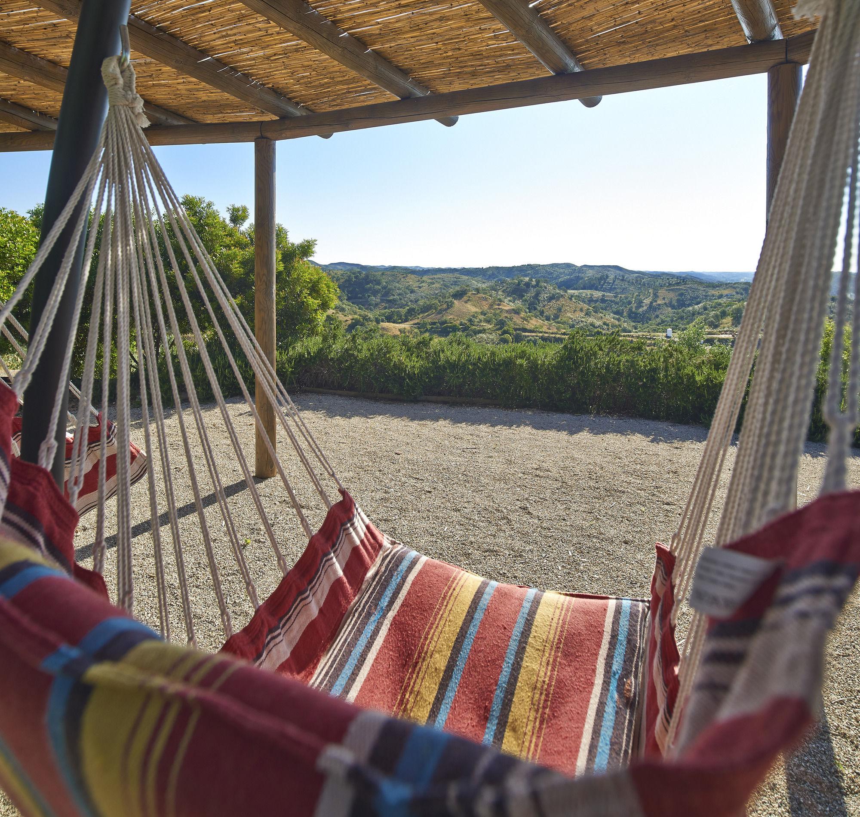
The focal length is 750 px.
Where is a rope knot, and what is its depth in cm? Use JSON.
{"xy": [123, 88], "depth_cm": 118.0}
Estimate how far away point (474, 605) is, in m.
1.308
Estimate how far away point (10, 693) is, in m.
0.822
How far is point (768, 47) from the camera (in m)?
1.566
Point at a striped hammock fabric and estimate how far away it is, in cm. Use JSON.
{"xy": [454, 647], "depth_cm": 125.3}
